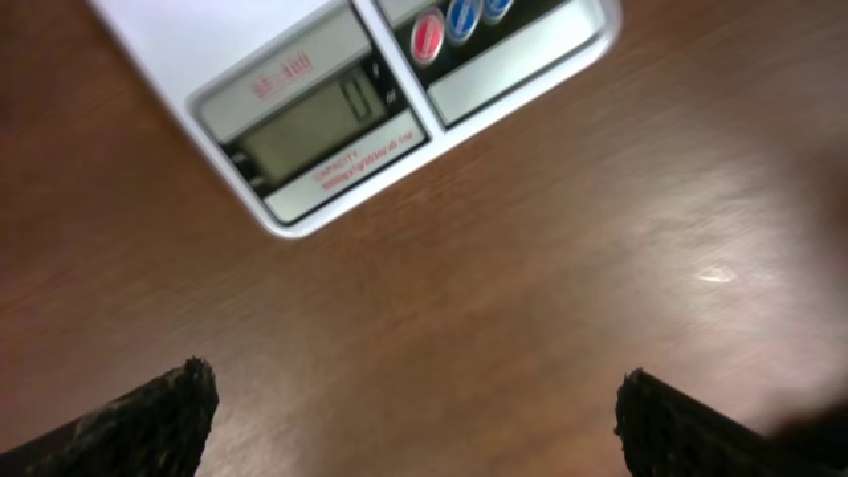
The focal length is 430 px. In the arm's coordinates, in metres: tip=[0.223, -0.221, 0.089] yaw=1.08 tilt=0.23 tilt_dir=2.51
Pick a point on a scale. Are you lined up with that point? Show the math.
Scale: at (322, 92)
Where the gripper would land: (415, 265)
Gap right in the image ≈ -0.034 m
Gap up in the image ≈ 0.070 m
Image right, in the arm's axes = (cos(yaw), sin(yaw)) = (cos(1.08), sin(1.08)) = (0.471, 0.882)
Image up, in the arm's axes = (-sin(yaw), cos(yaw)) = (-0.882, 0.471)
Move = gap right × image right + gap up × image up = -0.034 × (0.471, 0.882) + 0.070 × (-0.882, 0.471) = (-0.078, 0.003) m
Goal = tip + move = (0.223, -0.221) + (-0.078, 0.003) = (0.145, -0.218) m
Distance to move = √((-0.078)² + 0.003²) = 0.078 m
Lined up (within 0.02 m)? 0.078 ≥ 0.02, so no
